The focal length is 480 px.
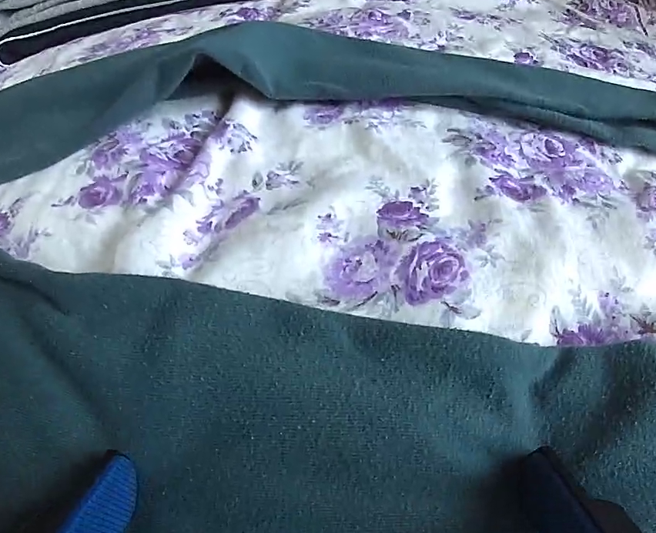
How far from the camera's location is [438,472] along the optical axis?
0.091 meters

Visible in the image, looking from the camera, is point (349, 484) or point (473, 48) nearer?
point (349, 484)

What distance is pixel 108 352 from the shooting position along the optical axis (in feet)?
0.350

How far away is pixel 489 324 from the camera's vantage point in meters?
0.120

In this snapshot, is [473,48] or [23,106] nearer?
[23,106]

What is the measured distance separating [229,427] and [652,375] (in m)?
0.108

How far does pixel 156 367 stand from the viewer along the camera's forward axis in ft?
0.346

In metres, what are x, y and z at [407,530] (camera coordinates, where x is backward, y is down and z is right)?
(-0.083, 0.052, 0.016)

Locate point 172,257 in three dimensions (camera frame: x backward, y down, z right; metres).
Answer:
(-0.138, -0.003, -0.047)

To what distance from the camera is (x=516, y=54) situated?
246 mm

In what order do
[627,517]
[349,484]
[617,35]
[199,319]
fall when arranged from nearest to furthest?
1. [627,517]
2. [349,484]
3. [199,319]
4. [617,35]

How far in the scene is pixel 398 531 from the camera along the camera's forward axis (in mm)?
83

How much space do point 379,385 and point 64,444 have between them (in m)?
0.076

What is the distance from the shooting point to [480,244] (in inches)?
5.52

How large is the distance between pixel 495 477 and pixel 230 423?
6.0 cm

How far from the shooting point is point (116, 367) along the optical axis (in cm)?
10.4

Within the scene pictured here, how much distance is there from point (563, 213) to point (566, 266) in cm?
2.6

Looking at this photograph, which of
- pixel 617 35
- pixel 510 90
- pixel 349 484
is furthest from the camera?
pixel 617 35

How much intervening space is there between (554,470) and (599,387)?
32 mm

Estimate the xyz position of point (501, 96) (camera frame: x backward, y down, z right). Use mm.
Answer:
(-192, -77, 77)

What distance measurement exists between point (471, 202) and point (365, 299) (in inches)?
2.19

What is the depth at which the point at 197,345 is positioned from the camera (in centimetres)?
11.1

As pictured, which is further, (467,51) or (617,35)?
(617,35)
